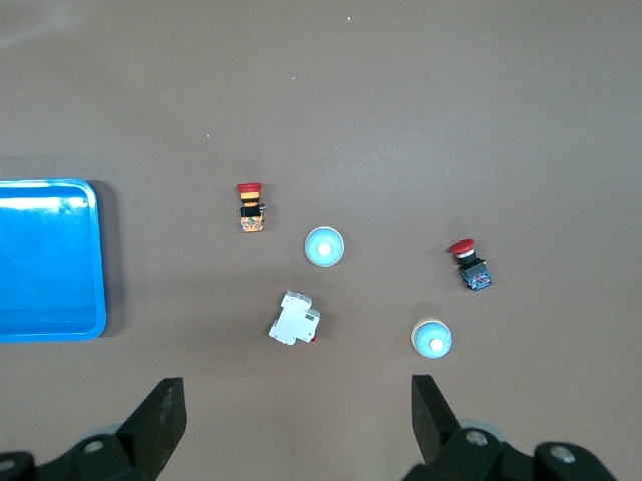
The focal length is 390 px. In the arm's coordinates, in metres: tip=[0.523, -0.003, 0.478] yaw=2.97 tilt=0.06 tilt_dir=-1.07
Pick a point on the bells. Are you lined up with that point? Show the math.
Bells: at (325, 248)
Going straight down, the gripper lands at: (324, 260)
Error right in the picture ≈ 0.002 m
Error up in the picture ≈ 0.021 m
Picture right, in the arm's axes = (cos(yaw), sin(yaw)) = (cos(2.97), sin(2.97)) = (-0.985, 0.171)
Picture up, in the arm's axes = (-sin(yaw), cos(yaw)) = (-0.171, -0.985)
Move = error right * picture right + error up * picture up = 0.002 * (-0.985, 0.171) + 0.021 * (-0.171, -0.985) = (-0.006, -0.020) m
Target = tip + move = (0.523, -0.003) + (-0.006, -0.020) = (0.517, -0.023) m
Length of the move = sqrt((-0.006)^2 + (-0.020)^2) = 0.021 m
Lined up (within 0.02 m)? 0.021 >= 0.02, so no
